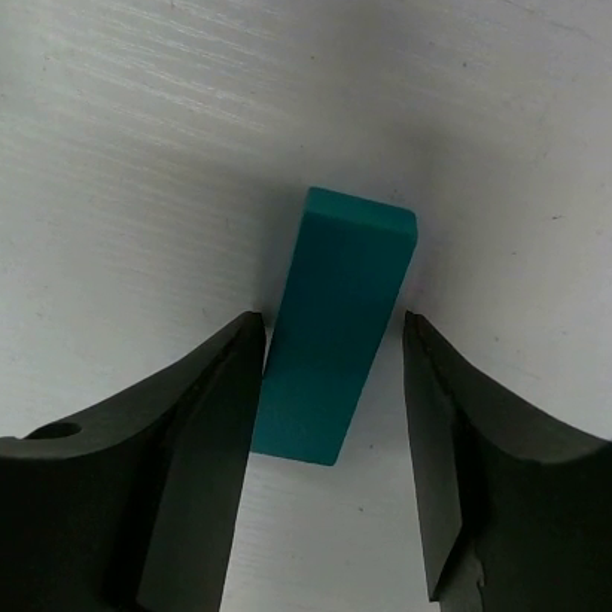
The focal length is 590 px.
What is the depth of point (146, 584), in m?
0.072
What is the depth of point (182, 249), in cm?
14.1
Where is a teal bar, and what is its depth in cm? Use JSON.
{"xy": [355, 243], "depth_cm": 12.7}
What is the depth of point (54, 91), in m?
0.122
